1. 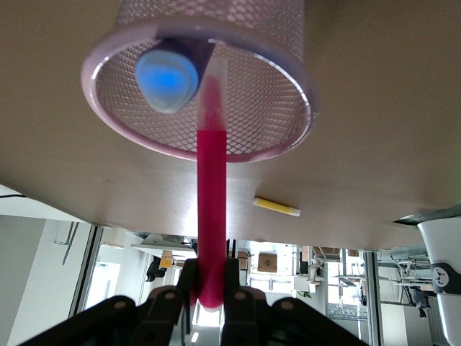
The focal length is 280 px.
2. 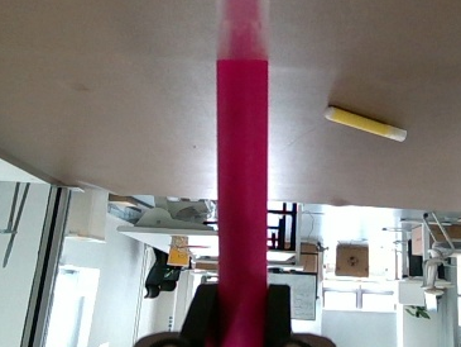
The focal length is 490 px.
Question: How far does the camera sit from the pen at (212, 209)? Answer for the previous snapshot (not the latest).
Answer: about 13.0 centimetres

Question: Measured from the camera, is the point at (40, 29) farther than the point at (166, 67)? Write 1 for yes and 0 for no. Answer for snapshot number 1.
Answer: 1

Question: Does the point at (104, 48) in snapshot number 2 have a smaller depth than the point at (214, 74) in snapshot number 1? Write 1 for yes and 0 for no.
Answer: 0

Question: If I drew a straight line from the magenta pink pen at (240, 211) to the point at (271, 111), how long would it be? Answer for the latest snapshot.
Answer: about 48.2 centimetres

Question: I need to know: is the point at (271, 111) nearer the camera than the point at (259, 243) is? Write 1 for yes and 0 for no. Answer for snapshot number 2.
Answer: 0

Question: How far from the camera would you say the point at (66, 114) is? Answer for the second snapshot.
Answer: about 69.3 centimetres

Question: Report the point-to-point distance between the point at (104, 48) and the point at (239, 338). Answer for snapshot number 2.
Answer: about 39.9 centimetres

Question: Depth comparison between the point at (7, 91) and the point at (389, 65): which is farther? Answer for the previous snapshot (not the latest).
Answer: the point at (7, 91)

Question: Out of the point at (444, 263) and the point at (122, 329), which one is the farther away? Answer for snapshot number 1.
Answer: the point at (444, 263)

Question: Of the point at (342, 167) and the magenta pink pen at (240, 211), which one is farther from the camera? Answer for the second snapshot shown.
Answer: the point at (342, 167)

